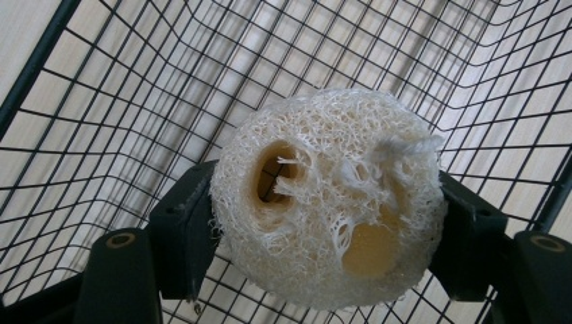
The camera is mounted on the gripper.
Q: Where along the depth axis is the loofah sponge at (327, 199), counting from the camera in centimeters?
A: 7.2 cm
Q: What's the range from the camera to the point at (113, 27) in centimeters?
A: 15.0 cm
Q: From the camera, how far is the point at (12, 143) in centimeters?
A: 14.9 cm
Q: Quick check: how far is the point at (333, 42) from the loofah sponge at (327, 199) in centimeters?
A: 11.4 cm
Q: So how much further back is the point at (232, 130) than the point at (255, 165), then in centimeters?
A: 7.9 cm
